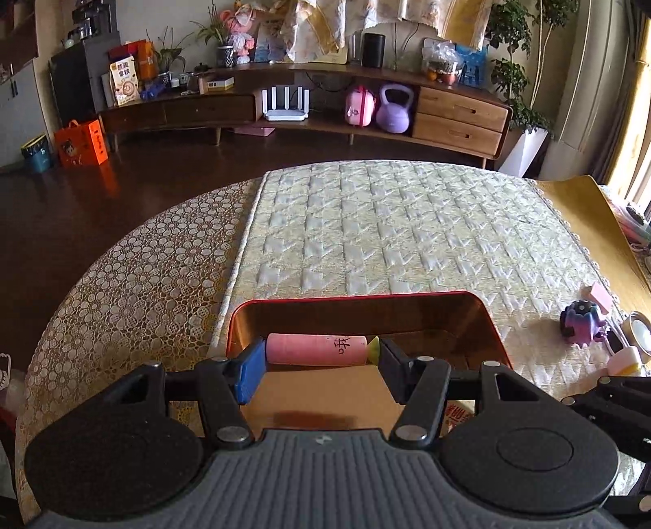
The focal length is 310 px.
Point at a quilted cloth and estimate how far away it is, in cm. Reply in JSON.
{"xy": [407, 228], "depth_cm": 36.5}
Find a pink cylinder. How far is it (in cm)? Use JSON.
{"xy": [315, 349], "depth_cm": 15.0}
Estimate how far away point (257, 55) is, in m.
1.434
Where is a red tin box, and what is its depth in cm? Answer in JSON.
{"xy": [354, 299], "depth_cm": 20.5}
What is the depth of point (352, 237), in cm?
34.7
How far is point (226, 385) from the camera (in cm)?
8.3
